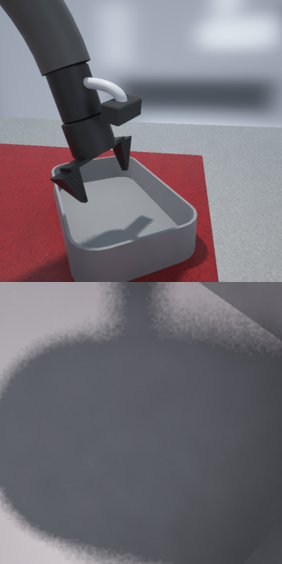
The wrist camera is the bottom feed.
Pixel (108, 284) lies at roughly 7.7 inches from the camera.
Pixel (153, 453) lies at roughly 7.9 inches from the camera.
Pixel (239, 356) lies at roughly 7.9 inches from the camera.
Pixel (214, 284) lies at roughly 7.4 inches from the camera.
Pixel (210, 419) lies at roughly 7.9 inches from the camera.
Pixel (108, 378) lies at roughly 7.8 inches from the camera.
